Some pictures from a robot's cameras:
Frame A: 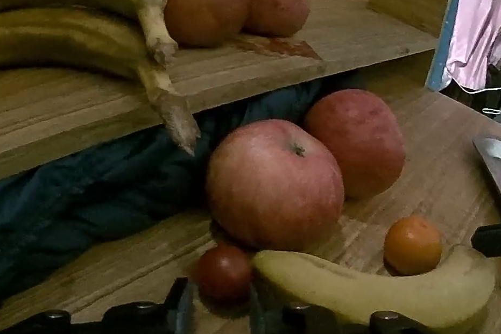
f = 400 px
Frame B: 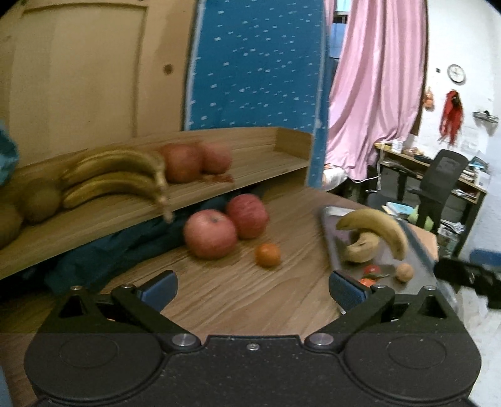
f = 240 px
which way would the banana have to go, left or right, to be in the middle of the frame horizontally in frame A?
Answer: right
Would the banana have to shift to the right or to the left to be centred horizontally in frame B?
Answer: left
